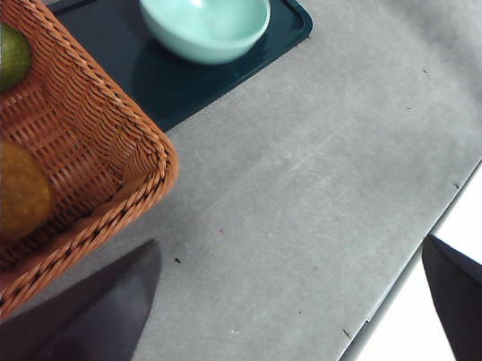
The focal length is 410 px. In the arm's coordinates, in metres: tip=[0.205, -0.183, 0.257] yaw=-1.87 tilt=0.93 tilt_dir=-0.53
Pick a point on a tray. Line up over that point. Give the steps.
Tray: at (172, 88)
Spot straight below the gripper: (209, 338)
Gap right in the picture ≈ -0.058 m
Gap up in the picture ≈ 0.220 m
Picture right, in the arm's axes = (cos(yaw), sin(yaw)) = (cos(-1.87), sin(-1.87)) = (-0.295, -0.956)
Picture up, in the arm's axes = (-sin(yaw), cos(yaw)) = (0.956, -0.295)
Move = gap right × picture right + gap up × picture up = -0.058 × (-0.295, -0.956) + 0.220 × (0.956, -0.295) = (0.227, -0.009) m
New position = tip + move = (0.205, -0.183) + (0.227, -0.009) = (0.432, -0.192) m
Distance to move = √(0.227² + (-0.009)²) = 0.227 m
Already lined up (within 0.02 m)? 0.227 ≥ 0.02, so no
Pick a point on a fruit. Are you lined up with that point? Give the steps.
Fruit: at (14, 47)
Spot straight below the gripper: (209, 338)
Gap right in the picture ≈ -0.171 m
Gap up in the picture ≈ 0.188 m
Picture right, in the arm's axes = (cos(yaw), sin(yaw)) = (cos(-1.87), sin(-1.87)) = (-0.295, -0.956)
Picture up, in the arm's axes = (-sin(yaw), cos(yaw)) = (0.956, -0.295)
Move = gap right × picture right + gap up × picture up = -0.171 × (-0.295, -0.956) + 0.188 × (0.956, -0.295) = (0.230, 0.108) m
New position = tip + move = (0.205, -0.183) + (0.230, 0.108) = (0.435, -0.075) m
Distance to move = √(0.230² + 0.108²) = 0.254 m
Lined up (within 0.02 m)? 0.254 ≥ 0.02, so no
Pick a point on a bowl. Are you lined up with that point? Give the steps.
Bowl: at (208, 16)
Spot straight below the gripper: (209, 338)
Gap right in the picture ≈ -0.035 m
Gap up in the picture ≈ 0.313 m
Picture right, in the arm's axes = (cos(yaw), sin(yaw)) = (cos(-1.87), sin(-1.87)) = (-0.295, -0.956)
Picture up, in the arm's axes = (-sin(yaw), cos(yaw)) = (0.956, -0.295)
Move = gap right × picture right + gap up × picture up = -0.035 × (-0.295, -0.956) + 0.313 × (0.956, -0.295) = (0.310, -0.059) m
New position = tip + move = (0.205, -0.183) + (0.310, -0.059) = (0.515, -0.242) m
Distance to move = √(0.310² + (-0.059)²) = 0.316 m
Lined up (within 0.02 m)? 0.316 ≥ 0.02, so no
